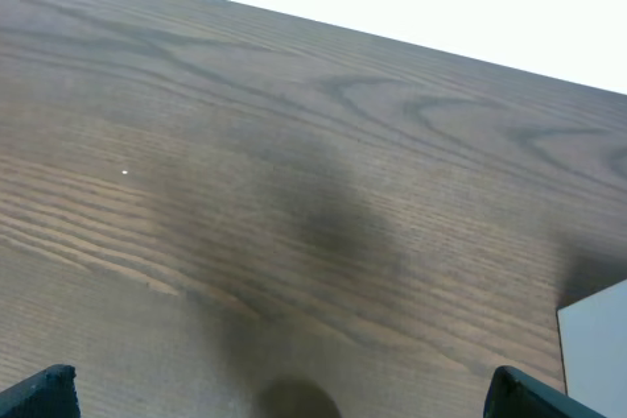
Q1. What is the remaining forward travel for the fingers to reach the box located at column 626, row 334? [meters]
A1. 0.151 meters

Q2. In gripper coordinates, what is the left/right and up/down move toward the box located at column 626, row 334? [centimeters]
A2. right: 22.8 centimeters, then down: 10.6 centimeters

